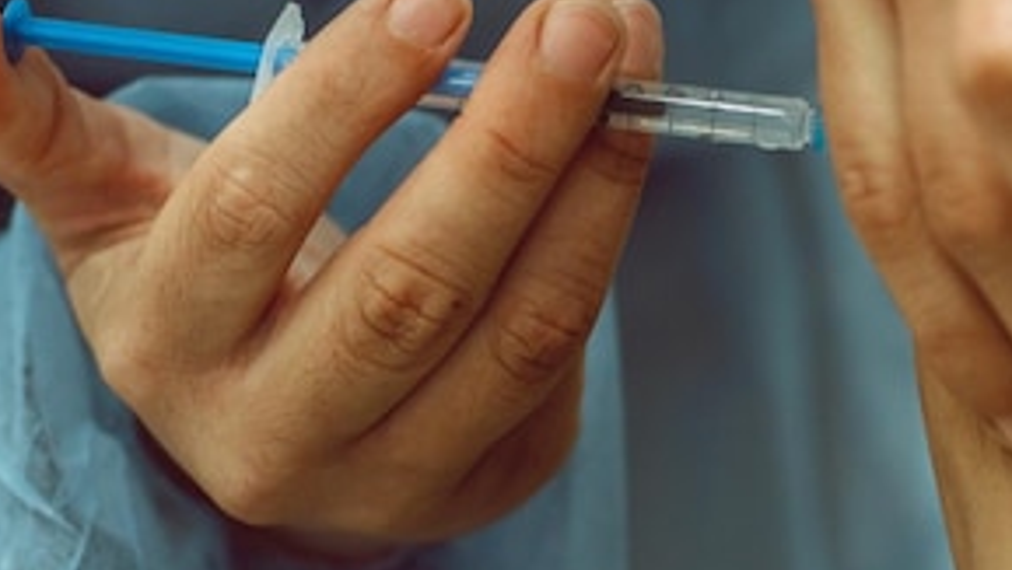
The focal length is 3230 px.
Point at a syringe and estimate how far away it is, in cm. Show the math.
Position in the image: (449, 89)
Edges: (1, 26), (821, 131)
Apparent size = √((821 - 1)² + (131 - 26)²) = 827 px
Actual size ≈ 13.0 cm
Distance = focal length · actual size / apparent size = 3230 · 13.0 / 827 = 50.8 cm
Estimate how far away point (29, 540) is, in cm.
56.3
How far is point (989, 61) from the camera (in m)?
0.40
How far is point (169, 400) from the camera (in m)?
0.55
